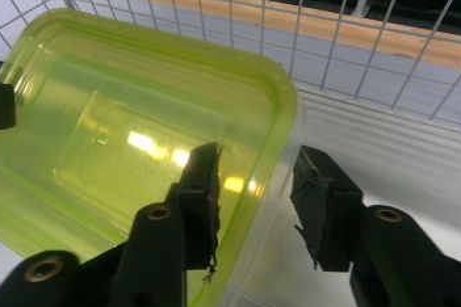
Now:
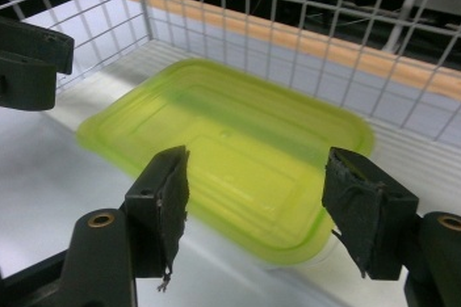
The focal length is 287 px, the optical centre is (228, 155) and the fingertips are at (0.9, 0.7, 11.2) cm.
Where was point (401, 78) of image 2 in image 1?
[347, 38]
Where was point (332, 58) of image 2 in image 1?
[270, 22]
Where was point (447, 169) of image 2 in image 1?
[405, 140]
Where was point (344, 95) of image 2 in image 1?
[290, 66]
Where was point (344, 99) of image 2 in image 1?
[291, 70]
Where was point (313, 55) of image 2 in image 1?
[247, 21]
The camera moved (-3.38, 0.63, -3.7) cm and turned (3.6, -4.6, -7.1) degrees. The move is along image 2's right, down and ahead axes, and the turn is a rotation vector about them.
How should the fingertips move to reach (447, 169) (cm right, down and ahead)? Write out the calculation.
In image 1: (405, 140)
Lens distortion: small
Without the rotation = (405, 140) rotated by (-3.6, 4.6, 7.1) degrees = (438, 182)
Disparity in y = 182 - 169 = 13 px
Pixels from centre = 182 - 155 = 27 px
Depth = (focal length * move down - pixels from centre * move ahead) / disparity = (287 * 0.63 - 27 * (-3.7)) / 13 = (180.81 - (-99.9)) / 13 = 280.71 / 13 = 21.6 cm
Right of the camera ~ 16.7 cm
Down from the camera ~ 1.1 cm
Offset = (right, down, depth) - fingertips = (16.7, 1.1, 21.6) - (0.9, 0.7, 11.2) = (15.8, 0.4, 10.4) cm
Would the fingertips close on that exact spot? no
